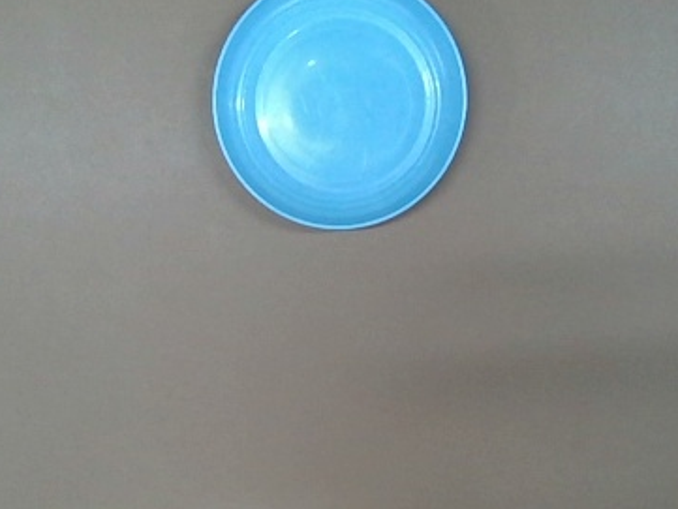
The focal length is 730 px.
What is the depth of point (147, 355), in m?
0.628
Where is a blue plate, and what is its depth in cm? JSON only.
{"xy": [340, 100], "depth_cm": 58.6}
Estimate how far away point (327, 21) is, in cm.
57.2
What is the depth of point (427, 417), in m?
0.634
